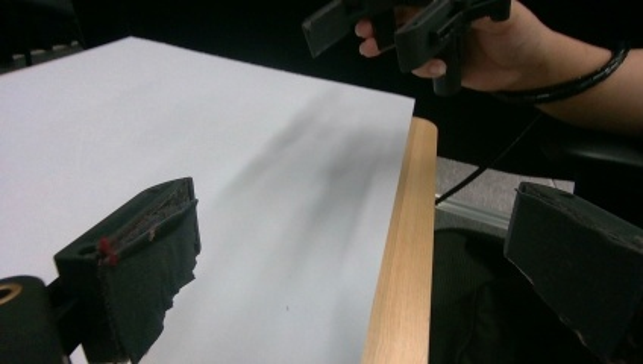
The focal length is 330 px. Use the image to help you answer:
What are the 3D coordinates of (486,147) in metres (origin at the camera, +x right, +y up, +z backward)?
(0.615, 0.130, -1.227)

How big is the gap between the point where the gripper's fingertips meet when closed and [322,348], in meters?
0.117

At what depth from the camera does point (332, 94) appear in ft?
1.588

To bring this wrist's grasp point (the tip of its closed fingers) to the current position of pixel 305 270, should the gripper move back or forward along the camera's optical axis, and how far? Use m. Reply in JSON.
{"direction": "forward", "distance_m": 0.118}

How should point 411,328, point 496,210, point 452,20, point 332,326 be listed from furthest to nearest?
point 496,210 → point 411,328 → point 332,326 → point 452,20

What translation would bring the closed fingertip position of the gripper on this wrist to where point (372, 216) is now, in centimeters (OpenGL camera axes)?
(3.4, -2.2, -17.2)

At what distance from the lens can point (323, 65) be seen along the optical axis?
3.557ft

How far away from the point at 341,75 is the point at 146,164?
2.866 feet

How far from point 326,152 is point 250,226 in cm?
13.5

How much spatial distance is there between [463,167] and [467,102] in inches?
15.98

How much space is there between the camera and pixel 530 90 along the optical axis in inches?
12.10

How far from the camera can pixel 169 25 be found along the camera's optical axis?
1215 mm

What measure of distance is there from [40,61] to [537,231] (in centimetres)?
263.6

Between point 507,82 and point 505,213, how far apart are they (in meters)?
1.193

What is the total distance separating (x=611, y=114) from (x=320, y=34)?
0.986 feet

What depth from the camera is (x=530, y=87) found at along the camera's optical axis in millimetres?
305

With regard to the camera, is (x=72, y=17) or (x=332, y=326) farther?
(x=72, y=17)

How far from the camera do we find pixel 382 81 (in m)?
1.052

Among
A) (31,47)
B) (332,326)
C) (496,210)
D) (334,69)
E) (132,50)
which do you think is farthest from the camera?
(31,47)

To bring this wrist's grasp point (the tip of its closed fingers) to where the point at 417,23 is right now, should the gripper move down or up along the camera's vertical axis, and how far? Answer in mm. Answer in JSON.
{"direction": "up", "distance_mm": 91}

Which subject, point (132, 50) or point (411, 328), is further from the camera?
point (132, 50)

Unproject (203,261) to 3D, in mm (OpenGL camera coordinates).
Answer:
(-81, -55, -227)

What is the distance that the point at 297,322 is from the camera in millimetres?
201

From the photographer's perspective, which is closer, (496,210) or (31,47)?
(496,210)

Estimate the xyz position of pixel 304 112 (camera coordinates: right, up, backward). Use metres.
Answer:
(-0.023, 0.090, -0.427)

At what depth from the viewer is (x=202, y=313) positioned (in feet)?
0.650

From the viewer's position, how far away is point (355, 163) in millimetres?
347
